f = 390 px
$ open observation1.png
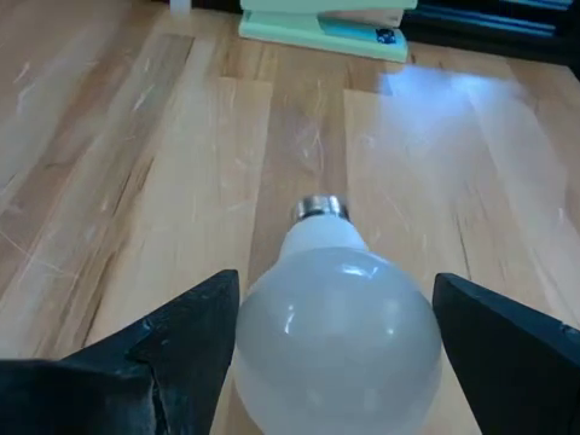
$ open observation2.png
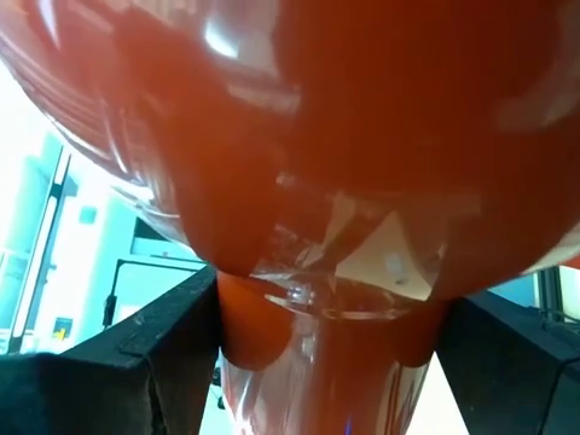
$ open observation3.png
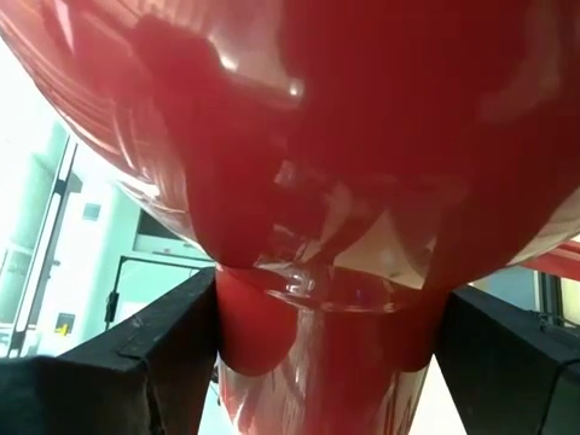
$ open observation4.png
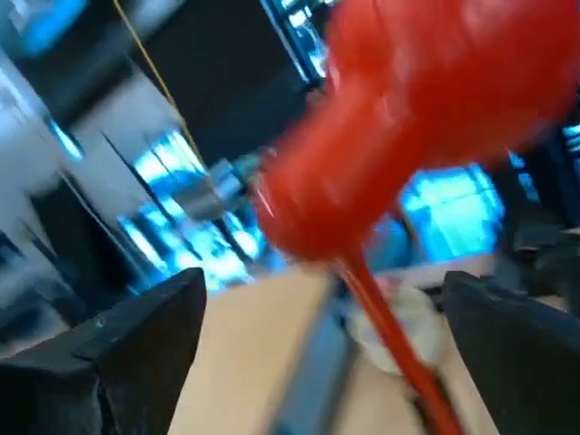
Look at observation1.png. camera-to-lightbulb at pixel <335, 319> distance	9 cm
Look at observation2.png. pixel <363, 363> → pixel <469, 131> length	5 cm
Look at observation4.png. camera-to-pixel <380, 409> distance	70 cm
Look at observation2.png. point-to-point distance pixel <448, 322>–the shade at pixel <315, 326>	4 cm
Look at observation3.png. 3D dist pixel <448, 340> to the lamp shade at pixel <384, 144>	6 cm
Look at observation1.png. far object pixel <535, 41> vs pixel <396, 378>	pixel <535, 41>
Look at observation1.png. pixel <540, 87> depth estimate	29 cm
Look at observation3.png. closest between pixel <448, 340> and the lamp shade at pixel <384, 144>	the lamp shade at pixel <384, 144>
